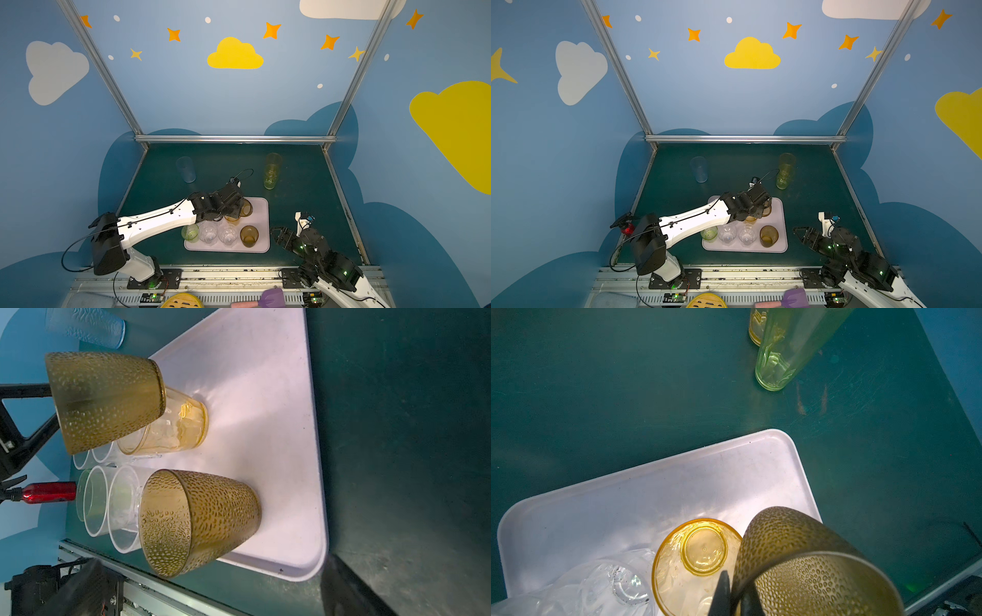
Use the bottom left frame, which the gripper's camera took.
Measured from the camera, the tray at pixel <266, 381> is 10 inches away.
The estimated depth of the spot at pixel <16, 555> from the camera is 25 inches.
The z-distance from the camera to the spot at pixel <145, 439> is 10 inches.
